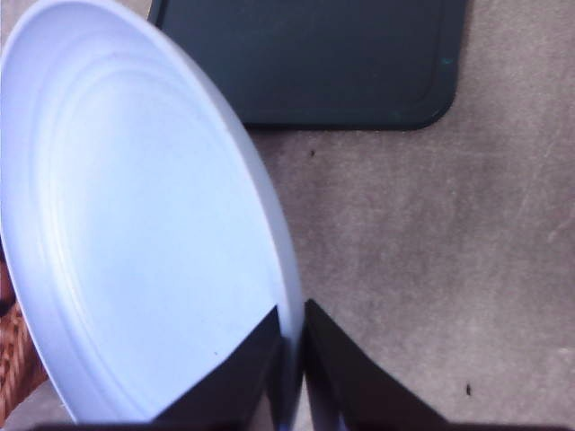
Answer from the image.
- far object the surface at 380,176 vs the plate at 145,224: the surface at 380,176
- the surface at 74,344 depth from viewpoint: 0.216 metres
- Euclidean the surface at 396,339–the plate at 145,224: 0.146 metres
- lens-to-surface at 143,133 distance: 0.155 metres
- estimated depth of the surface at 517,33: 0.231 metres
